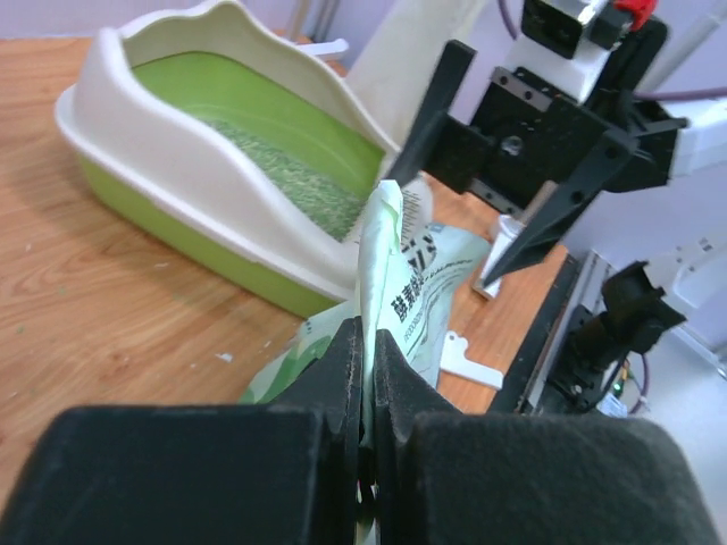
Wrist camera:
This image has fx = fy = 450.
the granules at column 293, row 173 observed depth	58.4 cm
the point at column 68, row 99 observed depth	37.6 cm
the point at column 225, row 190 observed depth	36.0 cm
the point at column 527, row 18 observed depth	27.1 cm
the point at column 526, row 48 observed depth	29.1 cm
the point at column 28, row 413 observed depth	30.3 cm
